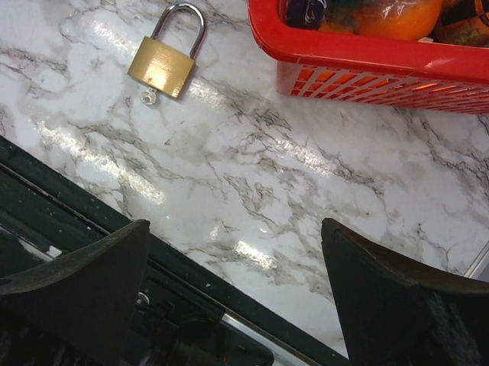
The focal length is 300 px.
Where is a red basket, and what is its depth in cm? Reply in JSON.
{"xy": [338, 66], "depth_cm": 14.5}
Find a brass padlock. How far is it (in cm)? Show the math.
Location: (158, 65)
Edge pixels: (143, 41), (193, 66)
Apparent size = sqrt((193 - 143)^2 + (66 - 41)^2) = 56 px
Real size ≈ 6.5 cm
Depth = focal length * real size / apparent size = 300 * 6.5 / 56 = 34.8 cm
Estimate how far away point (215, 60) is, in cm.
36.5
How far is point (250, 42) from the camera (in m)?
0.364
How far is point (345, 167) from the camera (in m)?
0.376
